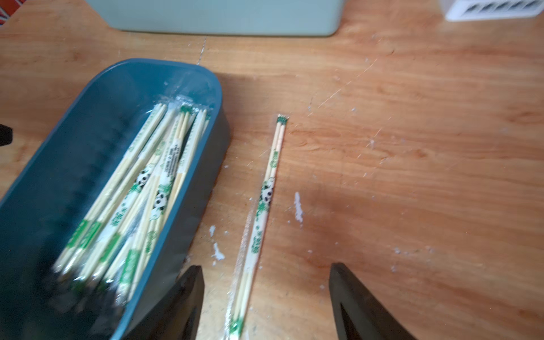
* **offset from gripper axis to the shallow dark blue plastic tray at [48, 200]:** 225 mm left, 29 mm down
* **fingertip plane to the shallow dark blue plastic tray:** 95 mm
